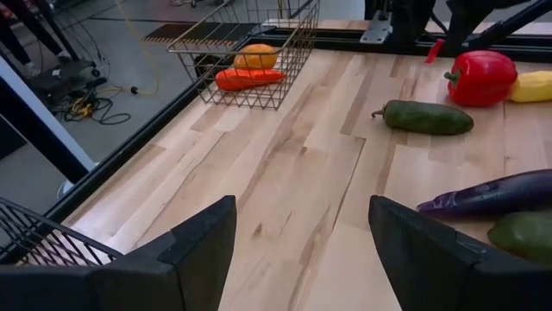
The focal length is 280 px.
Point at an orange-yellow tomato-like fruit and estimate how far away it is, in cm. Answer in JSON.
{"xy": [265, 64], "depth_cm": 57.8}
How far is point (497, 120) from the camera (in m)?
0.41
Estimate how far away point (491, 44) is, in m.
0.51
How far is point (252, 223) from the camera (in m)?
0.35
